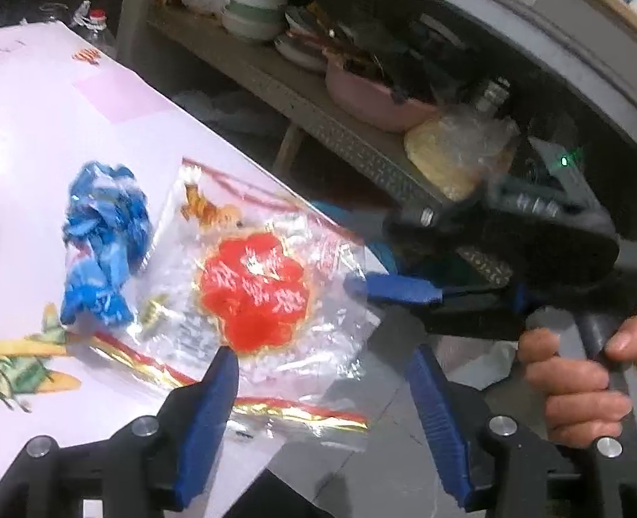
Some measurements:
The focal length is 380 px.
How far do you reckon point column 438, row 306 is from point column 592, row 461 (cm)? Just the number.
18.8
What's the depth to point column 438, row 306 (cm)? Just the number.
24.4
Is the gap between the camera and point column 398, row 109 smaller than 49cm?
No.
